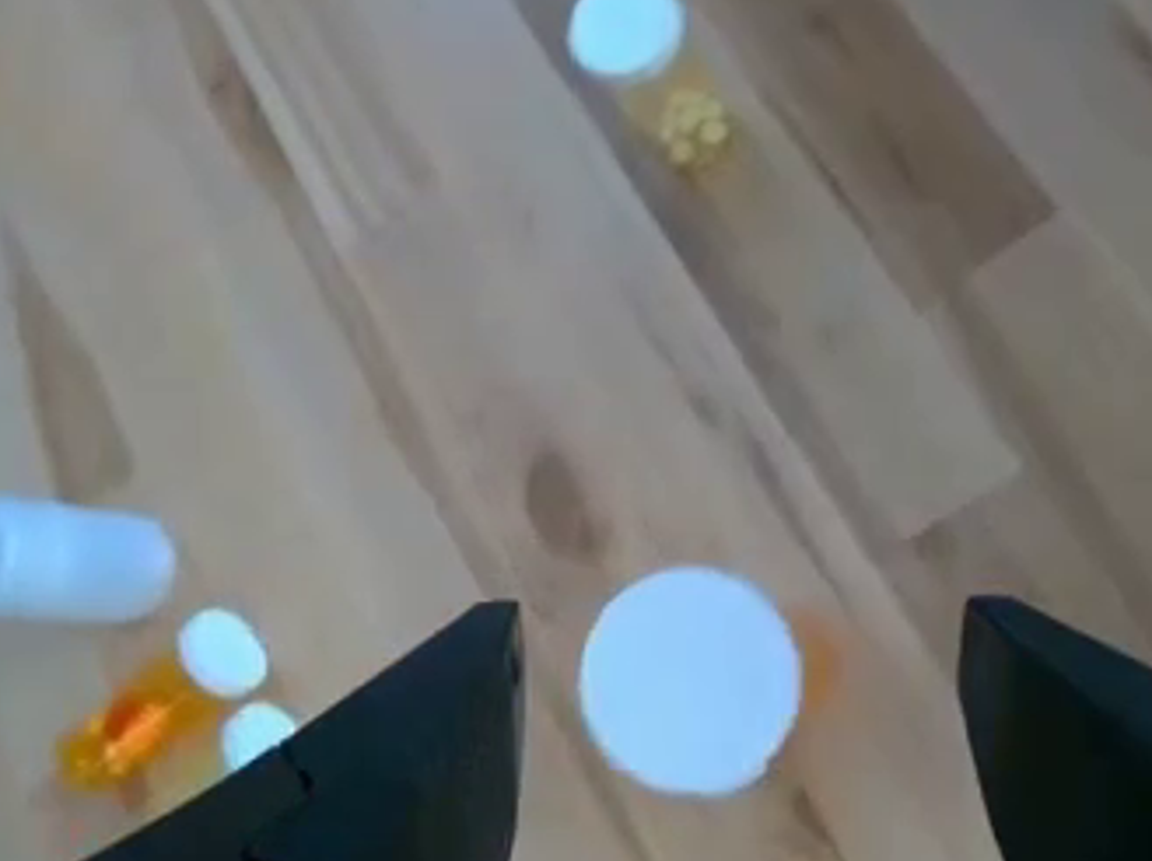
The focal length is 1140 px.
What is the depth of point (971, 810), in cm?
27.0
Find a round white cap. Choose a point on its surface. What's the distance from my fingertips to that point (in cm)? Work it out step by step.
Where the fingertips would meet: pixel (765, 643), depth: about 10.9 cm
Round white cap: pixel (222, 652), depth: about 32.3 cm
Ahead = object depth - fingertip depth = 32.3 - 10.9 = 21.4 cm
Right of the fingertips: about -13.4 cm
Down from the fingertips: about 3.9 cm
Total distance = sqrt(ahead^2 + right^2 + down^2) = sqrt(21.4^2 + (-13.4)^2 + 3.9^2) = 25.5 cm
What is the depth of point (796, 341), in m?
0.302
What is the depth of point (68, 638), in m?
0.359
